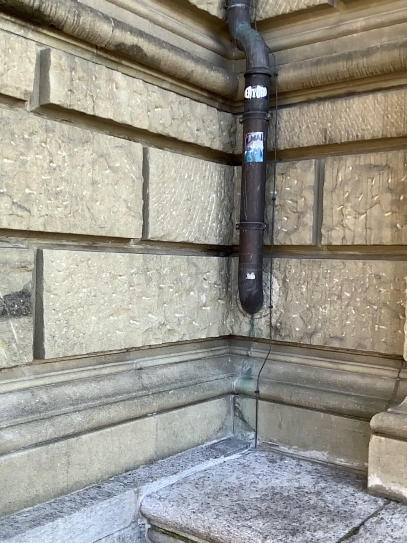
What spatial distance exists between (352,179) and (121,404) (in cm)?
154

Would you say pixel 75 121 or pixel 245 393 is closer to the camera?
pixel 75 121

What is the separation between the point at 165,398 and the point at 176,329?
371mm

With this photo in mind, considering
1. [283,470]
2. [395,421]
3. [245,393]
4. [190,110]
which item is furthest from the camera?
[245,393]

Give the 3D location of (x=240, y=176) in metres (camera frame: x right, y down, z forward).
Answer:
(0.20, -0.52, 3.34)

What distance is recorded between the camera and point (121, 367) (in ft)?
9.35

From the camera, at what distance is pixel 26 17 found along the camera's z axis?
93.5 inches

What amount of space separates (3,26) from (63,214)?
0.73 m

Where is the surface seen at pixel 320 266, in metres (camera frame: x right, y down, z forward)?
(0.59, -0.03, 3.08)

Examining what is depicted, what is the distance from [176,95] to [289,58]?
0.67 meters

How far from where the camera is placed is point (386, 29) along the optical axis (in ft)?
9.75

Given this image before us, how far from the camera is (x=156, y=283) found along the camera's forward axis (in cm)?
298

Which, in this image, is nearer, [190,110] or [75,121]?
[75,121]

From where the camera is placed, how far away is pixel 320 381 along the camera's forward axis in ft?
9.88

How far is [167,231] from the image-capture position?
304cm

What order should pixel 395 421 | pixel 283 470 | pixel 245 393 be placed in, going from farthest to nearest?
pixel 245 393
pixel 283 470
pixel 395 421

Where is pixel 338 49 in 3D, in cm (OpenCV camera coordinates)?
(68, -112, 310)

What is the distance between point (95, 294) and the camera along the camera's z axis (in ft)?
8.72

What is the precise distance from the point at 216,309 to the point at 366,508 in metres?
1.36

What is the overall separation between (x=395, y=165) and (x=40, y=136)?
1.60 metres

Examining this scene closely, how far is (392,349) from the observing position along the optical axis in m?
2.87

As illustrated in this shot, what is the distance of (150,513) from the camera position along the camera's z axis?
8.11ft
